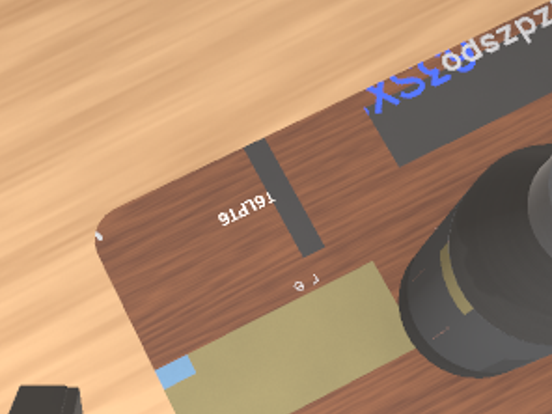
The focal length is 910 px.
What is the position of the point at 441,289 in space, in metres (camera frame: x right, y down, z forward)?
(0.043, 0.022, 0.241)

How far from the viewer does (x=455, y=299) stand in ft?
0.76

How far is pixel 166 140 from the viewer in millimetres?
307

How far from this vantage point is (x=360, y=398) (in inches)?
11.18

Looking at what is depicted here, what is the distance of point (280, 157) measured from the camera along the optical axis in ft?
1.01

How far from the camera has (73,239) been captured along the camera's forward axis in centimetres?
29.4

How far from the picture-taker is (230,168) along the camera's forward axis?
0.999 feet

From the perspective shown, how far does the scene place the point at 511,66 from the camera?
1.055ft

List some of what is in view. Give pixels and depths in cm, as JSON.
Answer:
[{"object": "bottle", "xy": [547, 250], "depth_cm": 19.5}]

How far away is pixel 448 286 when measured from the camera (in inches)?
9.23
